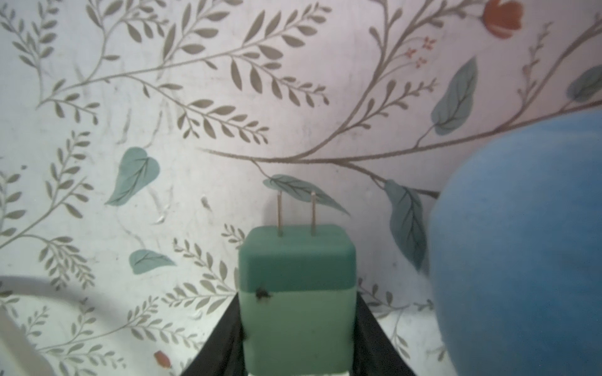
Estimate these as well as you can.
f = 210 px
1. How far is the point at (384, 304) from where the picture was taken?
about 0.099 metres
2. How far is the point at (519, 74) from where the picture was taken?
about 0.087 metres
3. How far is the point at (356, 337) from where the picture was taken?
about 0.077 metres
